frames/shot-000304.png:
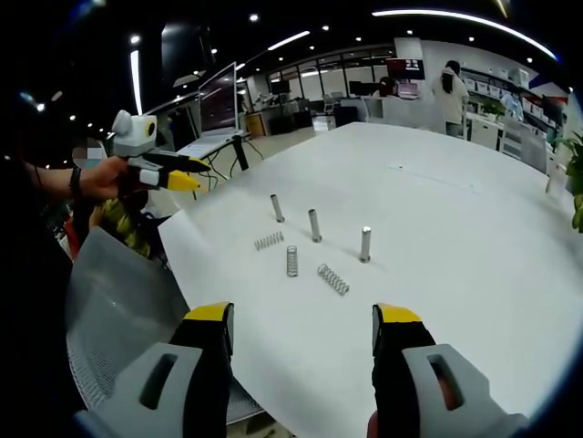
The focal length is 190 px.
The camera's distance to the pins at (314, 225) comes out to 298 millimetres.
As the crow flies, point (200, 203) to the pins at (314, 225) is 412 millimetres.
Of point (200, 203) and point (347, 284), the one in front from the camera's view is point (347, 284).
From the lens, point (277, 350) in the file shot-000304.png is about 186 millimetres away.
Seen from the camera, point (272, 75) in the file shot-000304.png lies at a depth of 4630 millimetres.
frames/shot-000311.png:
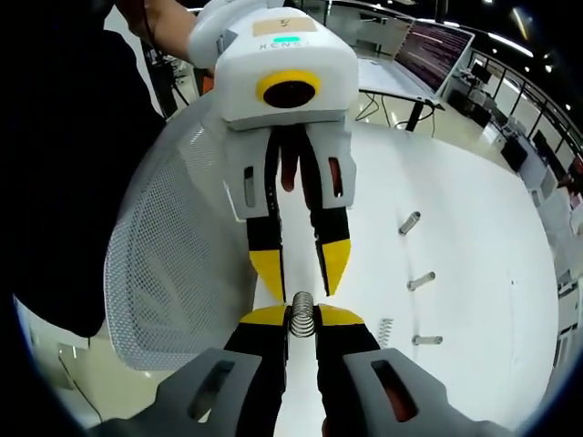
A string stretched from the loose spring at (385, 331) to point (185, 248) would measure 306 millimetres.
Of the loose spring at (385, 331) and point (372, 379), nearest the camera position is point (372, 379).
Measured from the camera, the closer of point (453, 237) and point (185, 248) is point (185, 248).
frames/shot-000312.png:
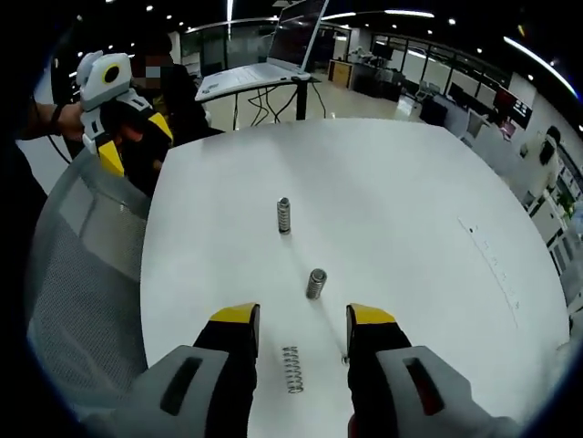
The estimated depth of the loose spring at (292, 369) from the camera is 156 millimetres.
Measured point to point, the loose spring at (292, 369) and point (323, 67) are 6443 millimetres apart.
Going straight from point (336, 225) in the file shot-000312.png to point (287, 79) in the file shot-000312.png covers 338 millimetres.
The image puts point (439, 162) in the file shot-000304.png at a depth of 479 millimetres.
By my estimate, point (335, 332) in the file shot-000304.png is 193 millimetres from the camera.
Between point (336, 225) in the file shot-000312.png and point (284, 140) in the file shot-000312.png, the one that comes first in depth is point (336, 225) in the file shot-000312.png.
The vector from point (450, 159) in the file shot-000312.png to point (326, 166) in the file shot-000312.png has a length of 466 millimetres.
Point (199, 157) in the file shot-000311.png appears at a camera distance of 280 millimetres.
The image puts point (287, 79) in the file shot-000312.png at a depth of 345 millimetres.
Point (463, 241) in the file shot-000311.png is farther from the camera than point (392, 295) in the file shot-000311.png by 44 millimetres.
